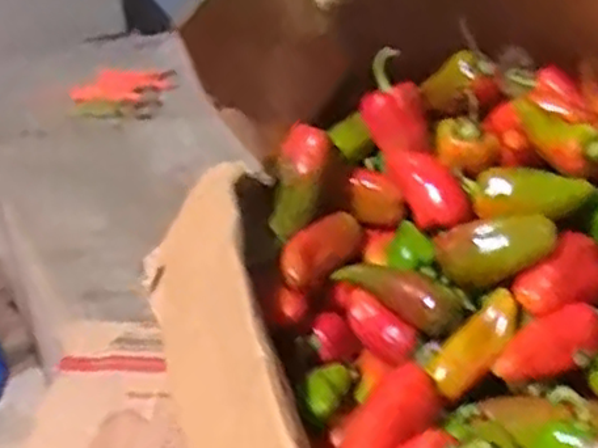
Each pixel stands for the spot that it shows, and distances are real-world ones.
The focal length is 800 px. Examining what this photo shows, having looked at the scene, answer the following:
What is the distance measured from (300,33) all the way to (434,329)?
223 millimetres

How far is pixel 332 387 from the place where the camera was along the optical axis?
0.47 m

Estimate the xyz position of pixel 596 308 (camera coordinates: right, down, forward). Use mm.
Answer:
(174, 49, 463)

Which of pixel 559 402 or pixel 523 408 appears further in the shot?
pixel 523 408

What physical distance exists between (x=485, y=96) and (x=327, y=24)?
12.4 cm

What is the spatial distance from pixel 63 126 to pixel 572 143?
868 millimetres

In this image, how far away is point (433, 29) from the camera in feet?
1.96

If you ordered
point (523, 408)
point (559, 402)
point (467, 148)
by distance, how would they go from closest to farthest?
point (559, 402), point (523, 408), point (467, 148)

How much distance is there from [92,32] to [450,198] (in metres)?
2.14

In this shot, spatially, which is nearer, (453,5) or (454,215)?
(454,215)

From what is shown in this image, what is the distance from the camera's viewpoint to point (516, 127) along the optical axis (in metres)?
0.53

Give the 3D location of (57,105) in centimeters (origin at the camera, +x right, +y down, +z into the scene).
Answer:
(-35.5, -17.5, 120.2)

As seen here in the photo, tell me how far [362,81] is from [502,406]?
26.9 centimetres

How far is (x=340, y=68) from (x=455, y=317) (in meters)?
0.21

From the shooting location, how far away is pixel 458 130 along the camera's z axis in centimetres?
55.3

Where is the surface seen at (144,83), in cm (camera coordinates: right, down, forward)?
(-23.9, -21.9, 126.5)

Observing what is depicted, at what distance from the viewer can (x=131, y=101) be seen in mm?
1241

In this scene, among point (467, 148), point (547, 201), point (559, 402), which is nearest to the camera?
point (559, 402)

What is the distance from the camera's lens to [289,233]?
1.799 ft

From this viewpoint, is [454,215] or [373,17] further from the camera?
[373,17]

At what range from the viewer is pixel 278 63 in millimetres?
558

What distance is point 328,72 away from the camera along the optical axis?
1.909 feet

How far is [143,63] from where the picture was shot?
129.4cm
